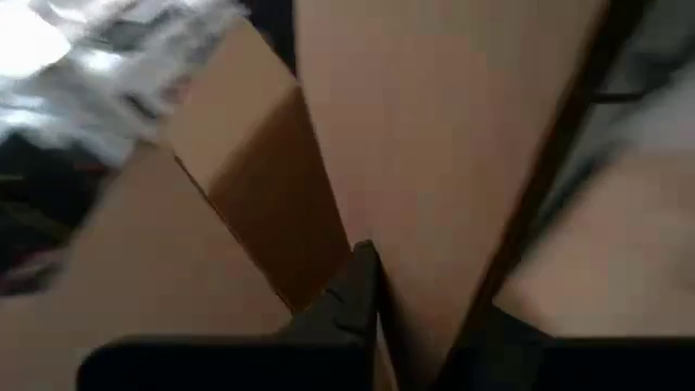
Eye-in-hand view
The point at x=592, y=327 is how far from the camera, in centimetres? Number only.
34.9
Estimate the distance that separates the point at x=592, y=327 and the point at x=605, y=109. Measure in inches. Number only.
13.6
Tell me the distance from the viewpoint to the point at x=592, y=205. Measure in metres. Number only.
0.438
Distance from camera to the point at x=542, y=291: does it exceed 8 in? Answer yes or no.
Yes
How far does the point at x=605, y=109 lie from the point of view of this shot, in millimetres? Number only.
521
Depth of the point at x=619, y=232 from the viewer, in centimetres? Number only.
39.6
